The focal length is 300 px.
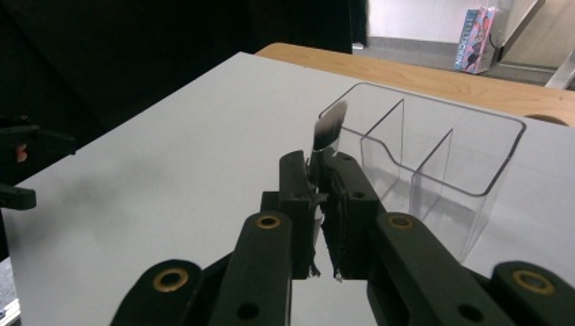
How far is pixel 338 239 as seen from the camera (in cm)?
8.4

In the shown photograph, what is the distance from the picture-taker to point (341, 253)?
0.266ft

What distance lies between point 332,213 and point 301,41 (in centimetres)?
171.4

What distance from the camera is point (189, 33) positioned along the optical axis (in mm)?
1260

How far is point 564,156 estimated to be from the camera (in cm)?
27.6

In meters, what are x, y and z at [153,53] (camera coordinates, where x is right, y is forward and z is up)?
(-0.544, 1.201, 0.446)

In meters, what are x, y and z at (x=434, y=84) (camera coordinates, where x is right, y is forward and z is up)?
(0.221, 0.440, 0.116)

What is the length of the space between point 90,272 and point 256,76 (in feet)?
1.296

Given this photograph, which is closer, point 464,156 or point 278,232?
point 278,232

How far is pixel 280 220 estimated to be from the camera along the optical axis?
0.074 metres

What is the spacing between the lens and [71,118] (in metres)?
1.115

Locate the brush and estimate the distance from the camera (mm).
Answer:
[330,128], 95 mm

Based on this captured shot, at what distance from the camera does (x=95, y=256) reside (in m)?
0.325

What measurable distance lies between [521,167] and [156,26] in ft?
4.204

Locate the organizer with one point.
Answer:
(434, 148)

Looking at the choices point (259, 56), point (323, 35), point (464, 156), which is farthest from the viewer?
point (323, 35)

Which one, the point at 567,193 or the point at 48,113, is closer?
the point at 567,193

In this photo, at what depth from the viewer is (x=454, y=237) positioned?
8.35 inches

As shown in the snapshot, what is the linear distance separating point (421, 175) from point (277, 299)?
0.550ft
